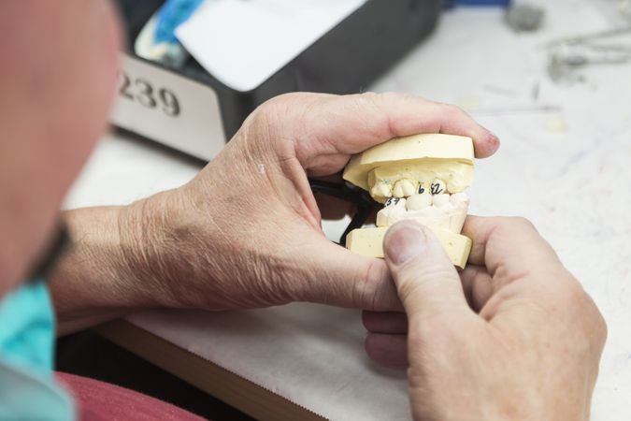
- How wide do my fingers need to spread to hold the plaster dental model at 416,189? No need to be exact.
- Best guess: 2 in.
- How far away from the viewer does the lower dental cast at 424,205 sit? No need to be exact.
- Around 17 in.
